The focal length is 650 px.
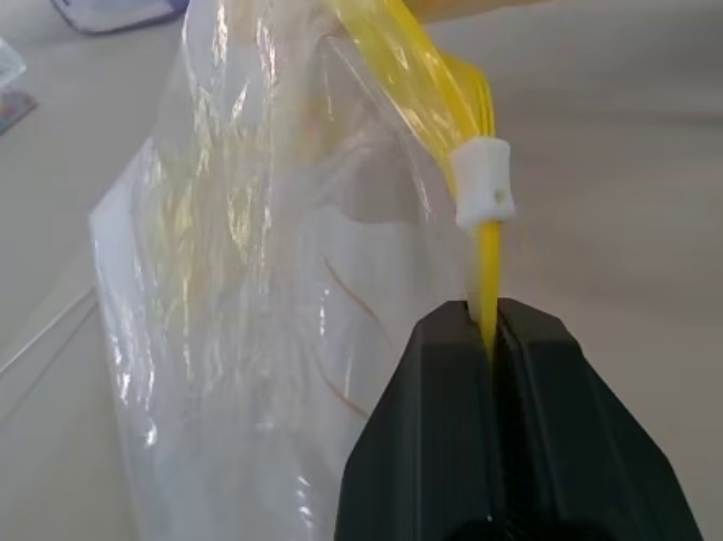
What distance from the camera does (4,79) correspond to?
1.253 ft

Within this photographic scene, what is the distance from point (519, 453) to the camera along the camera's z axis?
0.223 feet

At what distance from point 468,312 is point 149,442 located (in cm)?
13.8

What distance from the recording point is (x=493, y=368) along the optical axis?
0.081 m

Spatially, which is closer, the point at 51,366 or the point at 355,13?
the point at 355,13

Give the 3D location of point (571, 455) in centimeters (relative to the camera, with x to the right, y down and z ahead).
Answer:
(2.1, 1.8, 6.2)

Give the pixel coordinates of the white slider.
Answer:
[484, 178]

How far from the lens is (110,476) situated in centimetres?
18.6

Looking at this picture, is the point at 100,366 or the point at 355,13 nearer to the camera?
the point at 355,13

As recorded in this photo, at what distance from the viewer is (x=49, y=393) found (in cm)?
21.8

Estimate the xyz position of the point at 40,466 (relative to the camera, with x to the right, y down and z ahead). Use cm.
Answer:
(-9.5, 5.9, 19.8)

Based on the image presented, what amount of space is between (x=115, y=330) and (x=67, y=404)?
0.094 feet

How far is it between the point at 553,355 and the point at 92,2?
43.2cm

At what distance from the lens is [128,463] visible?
0.188 m

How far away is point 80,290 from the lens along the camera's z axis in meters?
0.248

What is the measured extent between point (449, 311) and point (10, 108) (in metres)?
0.379

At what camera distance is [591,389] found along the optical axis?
0.069m
